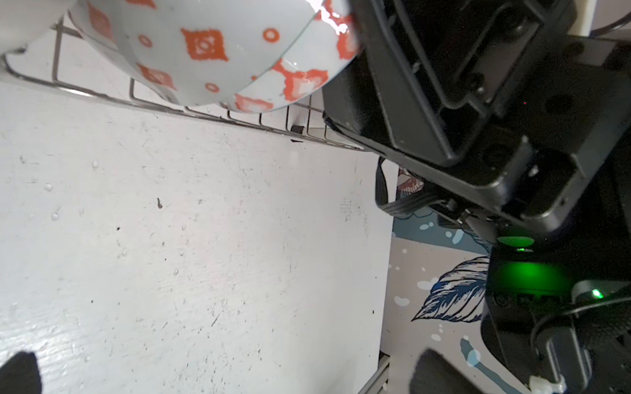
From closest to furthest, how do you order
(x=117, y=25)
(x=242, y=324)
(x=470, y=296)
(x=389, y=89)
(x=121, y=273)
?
(x=117, y=25), (x=389, y=89), (x=121, y=273), (x=242, y=324), (x=470, y=296)

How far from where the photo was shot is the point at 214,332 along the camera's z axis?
0.310 m

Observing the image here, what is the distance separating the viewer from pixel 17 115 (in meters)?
0.146

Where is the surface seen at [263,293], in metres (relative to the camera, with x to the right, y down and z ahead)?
(-0.052, 0.084, 0.374)

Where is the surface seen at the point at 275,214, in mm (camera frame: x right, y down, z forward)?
(-41, 15, 371)

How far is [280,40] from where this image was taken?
0.092m

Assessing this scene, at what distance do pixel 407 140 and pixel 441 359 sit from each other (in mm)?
64

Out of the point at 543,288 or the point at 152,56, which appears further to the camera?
the point at 543,288

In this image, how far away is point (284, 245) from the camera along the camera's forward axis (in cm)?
39.7

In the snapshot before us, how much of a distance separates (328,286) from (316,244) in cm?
7.2

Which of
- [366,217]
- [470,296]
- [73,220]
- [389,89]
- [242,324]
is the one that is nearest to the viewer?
[389,89]

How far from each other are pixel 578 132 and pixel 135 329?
0.235m

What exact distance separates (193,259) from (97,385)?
0.094 m

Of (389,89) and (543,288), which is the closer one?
(389,89)

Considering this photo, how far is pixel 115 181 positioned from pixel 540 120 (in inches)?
7.61

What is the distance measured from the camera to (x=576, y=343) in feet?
0.720

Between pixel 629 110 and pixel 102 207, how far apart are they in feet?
0.720

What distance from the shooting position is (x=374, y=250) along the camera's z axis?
0.677 meters

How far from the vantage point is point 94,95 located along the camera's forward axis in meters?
0.176

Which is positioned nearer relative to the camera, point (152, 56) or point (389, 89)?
point (152, 56)

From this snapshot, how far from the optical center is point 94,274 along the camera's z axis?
199 mm

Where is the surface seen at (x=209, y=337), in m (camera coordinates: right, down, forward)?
(-0.085, 0.103, 0.305)

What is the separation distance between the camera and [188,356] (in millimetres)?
284
